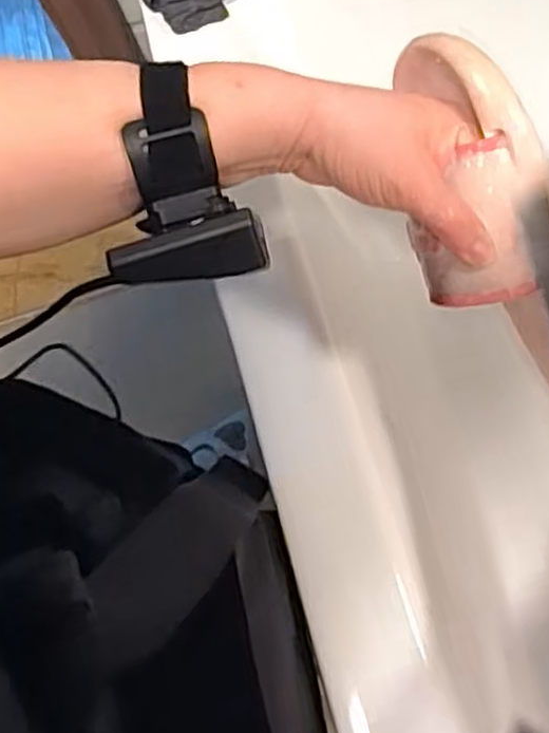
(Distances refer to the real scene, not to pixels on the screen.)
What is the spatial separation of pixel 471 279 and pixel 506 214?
35mm

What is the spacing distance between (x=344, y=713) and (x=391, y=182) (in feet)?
0.818

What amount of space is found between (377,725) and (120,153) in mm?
287

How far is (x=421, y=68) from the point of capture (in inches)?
13.98

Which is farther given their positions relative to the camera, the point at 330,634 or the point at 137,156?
the point at 330,634

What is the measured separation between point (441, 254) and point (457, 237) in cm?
2.1

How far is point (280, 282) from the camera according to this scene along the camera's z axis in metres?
0.444

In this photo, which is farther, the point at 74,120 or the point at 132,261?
the point at 132,261

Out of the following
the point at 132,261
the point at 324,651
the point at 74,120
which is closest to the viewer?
the point at 74,120

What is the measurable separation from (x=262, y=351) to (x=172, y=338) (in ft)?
2.730

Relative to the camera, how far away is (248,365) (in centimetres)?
44.7

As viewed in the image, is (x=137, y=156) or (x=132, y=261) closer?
(x=137, y=156)

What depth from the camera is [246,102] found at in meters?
0.319

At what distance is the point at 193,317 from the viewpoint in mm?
1260

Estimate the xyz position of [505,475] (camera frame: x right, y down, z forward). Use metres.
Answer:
(0.158, 0.069, 0.522)

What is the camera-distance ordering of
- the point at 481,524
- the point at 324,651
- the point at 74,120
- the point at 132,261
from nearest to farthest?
1. the point at 74,120
2. the point at 132,261
3. the point at 324,651
4. the point at 481,524

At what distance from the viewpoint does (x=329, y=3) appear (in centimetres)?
55.4

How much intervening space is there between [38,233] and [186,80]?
0.302ft

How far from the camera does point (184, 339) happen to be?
1.265m

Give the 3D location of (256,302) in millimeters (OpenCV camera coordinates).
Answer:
(-10, -41, 446)

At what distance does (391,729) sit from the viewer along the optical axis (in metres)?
0.395

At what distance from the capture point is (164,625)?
273 mm

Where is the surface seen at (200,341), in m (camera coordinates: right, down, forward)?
(-0.115, -0.053, 1.265)
